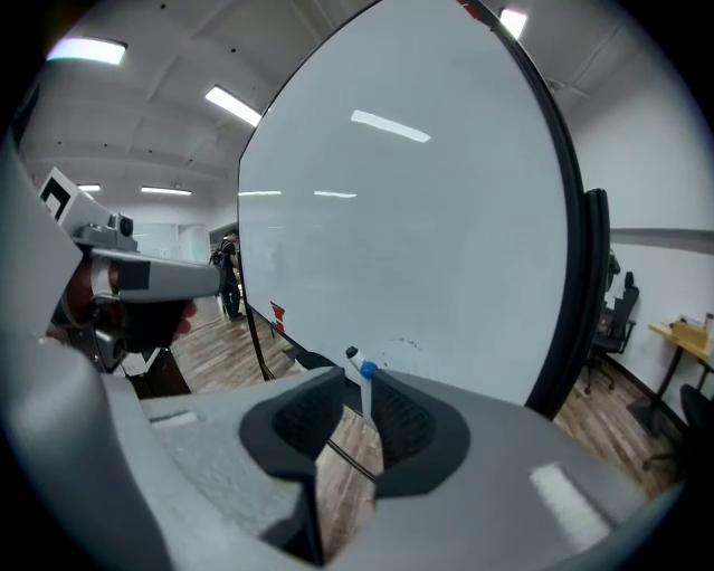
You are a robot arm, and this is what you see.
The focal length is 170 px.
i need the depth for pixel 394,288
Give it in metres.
0.232 m

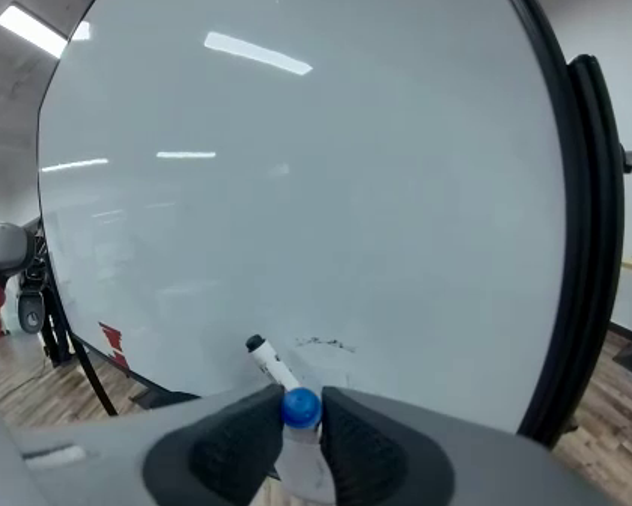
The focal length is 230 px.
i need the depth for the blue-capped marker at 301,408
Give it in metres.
0.089 m

